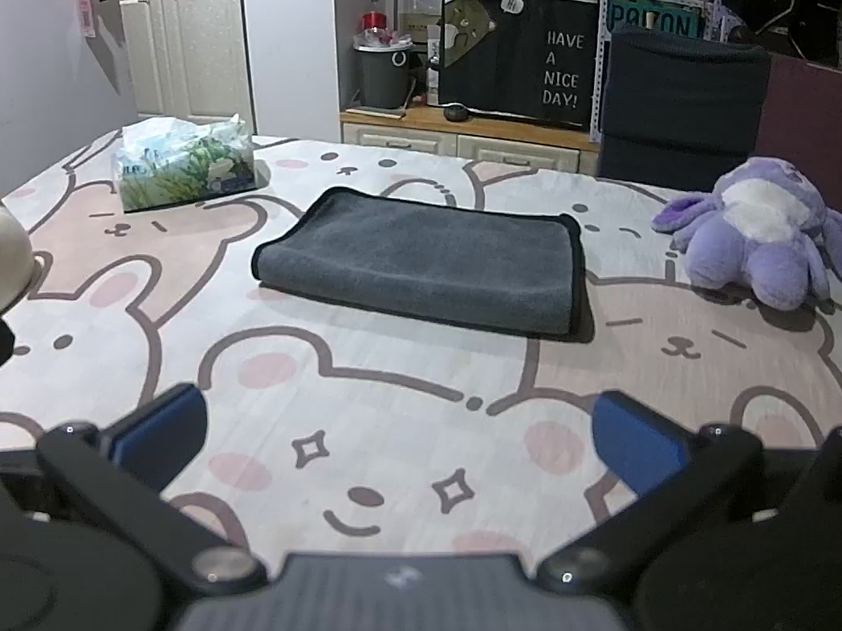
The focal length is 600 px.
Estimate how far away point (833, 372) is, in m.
0.427
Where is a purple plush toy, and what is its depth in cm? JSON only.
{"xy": [754, 230], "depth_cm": 51.5}
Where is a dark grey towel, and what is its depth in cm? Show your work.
Pixel: (510, 273)
Endpoints: (273, 241), (582, 279)
Span in the image = sqrt((582 - 273)**2 + (279 - 241)**2) = 311 px
Real span ~ 30.4 cm
Depth = focal length * real span / span in the image = 600 * 30.4 / 311 = 58.6 cm
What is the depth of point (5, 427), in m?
0.393
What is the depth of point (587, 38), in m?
2.056
